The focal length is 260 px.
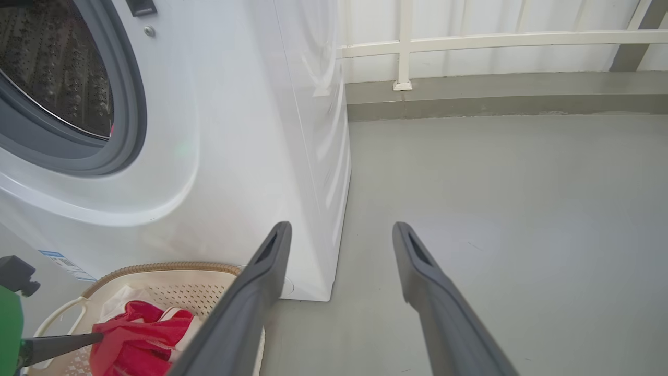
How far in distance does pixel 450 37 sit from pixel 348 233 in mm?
889

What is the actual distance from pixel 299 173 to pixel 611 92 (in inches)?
48.87

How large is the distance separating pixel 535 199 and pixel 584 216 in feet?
0.342

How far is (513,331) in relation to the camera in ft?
1.371

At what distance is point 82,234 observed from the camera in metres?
0.420

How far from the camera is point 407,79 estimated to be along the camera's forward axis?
41.98 inches

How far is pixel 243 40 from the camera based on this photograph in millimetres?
189

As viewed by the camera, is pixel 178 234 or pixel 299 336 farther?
pixel 299 336

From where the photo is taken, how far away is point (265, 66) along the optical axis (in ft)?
0.677

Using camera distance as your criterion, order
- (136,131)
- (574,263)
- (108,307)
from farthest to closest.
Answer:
1. (574,263)
2. (108,307)
3. (136,131)

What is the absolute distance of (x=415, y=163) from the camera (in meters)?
0.805

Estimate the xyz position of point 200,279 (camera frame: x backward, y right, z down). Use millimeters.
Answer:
(-431, -223, 121)

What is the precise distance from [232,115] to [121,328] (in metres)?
0.311

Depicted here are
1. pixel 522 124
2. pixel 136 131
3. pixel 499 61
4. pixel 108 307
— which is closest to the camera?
pixel 136 131

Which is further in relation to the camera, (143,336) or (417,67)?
(417,67)

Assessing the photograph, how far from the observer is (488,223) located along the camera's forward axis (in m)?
0.594

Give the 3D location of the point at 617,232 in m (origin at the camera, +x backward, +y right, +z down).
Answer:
(-0.526, 0.622, 0.055)

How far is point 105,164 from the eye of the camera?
0.320 metres

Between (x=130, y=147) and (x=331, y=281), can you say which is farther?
(x=331, y=281)

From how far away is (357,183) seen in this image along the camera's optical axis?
2.505 feet

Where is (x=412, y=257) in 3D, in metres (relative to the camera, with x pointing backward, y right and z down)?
(-0.087, 0.027, 0.017)

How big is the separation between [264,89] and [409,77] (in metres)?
1.131

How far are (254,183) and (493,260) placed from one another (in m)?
0.499
